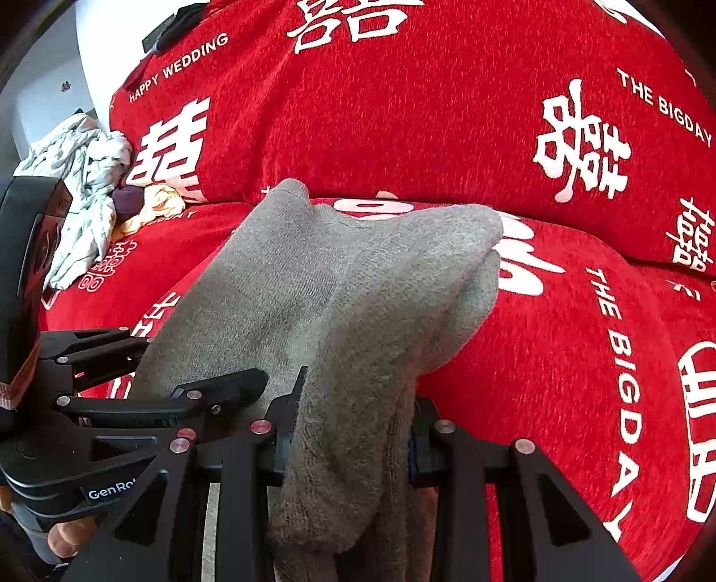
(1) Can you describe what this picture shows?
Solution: Black gripper jaws hold a grey knitted cloth in front of red fabric printed with white lettering and characters, with some crumpled cloth off to one side.
(2) How much is the distance from the surface at (162, 422) to the red cover at (447, 112)? Roughly is fine.
Solution: ~45 centimetres.
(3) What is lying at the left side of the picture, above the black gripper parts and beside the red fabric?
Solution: It is a crumpled pile of pale cloth.
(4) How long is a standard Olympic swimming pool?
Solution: 50 metres
(5) Estimate depth: the red cover at (447, 112). Roughly is fine.
Solution: ~31 centimetres.
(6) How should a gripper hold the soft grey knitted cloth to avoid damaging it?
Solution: Pinch a thick fold gently and lift it slowly so the knit does not snag or stretch.
(7) Measure how far the surface at (398, 292) and the surface at (216, 403) are from each other. Roughly is fine.
Solution: ~9 centimetres.
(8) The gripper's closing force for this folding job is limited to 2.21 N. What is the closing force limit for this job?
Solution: The closing force is limited to 2.21 N.
